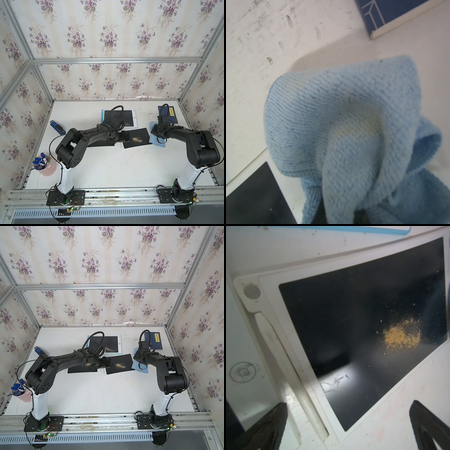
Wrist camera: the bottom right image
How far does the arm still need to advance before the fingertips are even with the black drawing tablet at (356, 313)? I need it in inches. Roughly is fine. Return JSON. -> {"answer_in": 2}
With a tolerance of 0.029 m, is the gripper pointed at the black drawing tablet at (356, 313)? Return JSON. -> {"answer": false}
